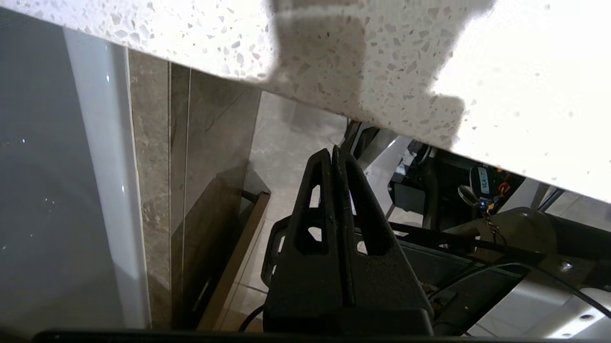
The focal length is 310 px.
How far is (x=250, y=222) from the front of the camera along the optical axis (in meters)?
1.229

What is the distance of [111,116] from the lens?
18.67 inches

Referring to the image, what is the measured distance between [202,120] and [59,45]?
0.820 feet

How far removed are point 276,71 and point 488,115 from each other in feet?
0.327

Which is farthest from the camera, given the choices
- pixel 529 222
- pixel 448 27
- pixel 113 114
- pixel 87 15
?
pixel 113 114

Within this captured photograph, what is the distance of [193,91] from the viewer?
0.544m

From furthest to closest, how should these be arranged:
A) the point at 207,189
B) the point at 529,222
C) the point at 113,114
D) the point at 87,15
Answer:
the point at 207,189 → the point at 113,114 → the point at 529,222 → the point at 87,15

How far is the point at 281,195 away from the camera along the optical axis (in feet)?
4.538

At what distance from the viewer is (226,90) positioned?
0.719 meters

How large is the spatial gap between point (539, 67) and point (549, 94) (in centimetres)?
1.3

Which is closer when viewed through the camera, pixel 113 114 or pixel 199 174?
pixel 113 114

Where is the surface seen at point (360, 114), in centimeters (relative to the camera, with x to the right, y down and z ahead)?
(2.7, -3.0, 15.1)

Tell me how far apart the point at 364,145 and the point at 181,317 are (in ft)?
2.547

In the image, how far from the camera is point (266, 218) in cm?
146.3

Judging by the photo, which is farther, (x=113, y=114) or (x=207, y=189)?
(x=207, y=189)

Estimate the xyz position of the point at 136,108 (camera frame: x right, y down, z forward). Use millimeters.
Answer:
(-264, -105, 481)

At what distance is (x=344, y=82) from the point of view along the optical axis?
0.469 ft

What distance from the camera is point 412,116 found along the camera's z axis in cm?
14.7

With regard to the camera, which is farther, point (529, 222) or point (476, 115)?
point (529, 222)

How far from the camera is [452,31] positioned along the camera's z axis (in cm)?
12.4

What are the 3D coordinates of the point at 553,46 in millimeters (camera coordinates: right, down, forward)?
(97, -51, 120)

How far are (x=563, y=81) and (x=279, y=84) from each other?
12.1 centimetres

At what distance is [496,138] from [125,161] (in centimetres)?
55.4
